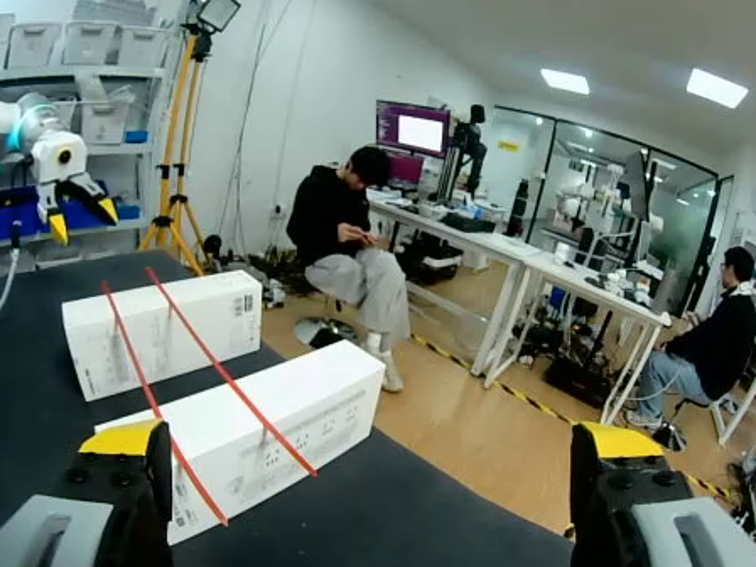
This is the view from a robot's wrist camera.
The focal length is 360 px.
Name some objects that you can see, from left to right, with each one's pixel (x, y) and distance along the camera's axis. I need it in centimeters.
1. white storage bin: [139, 46]; 132.0 cm
2. yellow tripod: [164, 228]; 171.1 cm
3. white cardboard box: [225, 309]; 44.4 cm
4. white cardboard box: [324, 400]; 29.8 cm
5. computer monitor: [424, 130]; 233.0 cm
6. white table: [540, 267]; 156.0 cm

